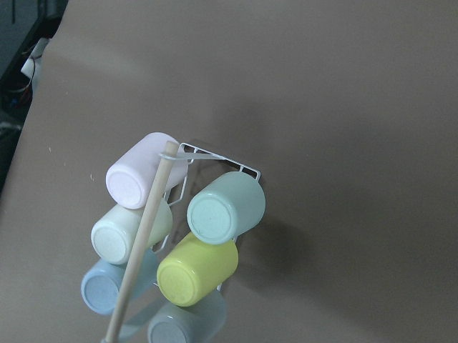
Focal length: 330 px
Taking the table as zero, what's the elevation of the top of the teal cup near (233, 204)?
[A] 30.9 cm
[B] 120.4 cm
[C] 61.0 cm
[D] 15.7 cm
D
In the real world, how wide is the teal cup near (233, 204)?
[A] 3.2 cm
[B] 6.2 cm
B
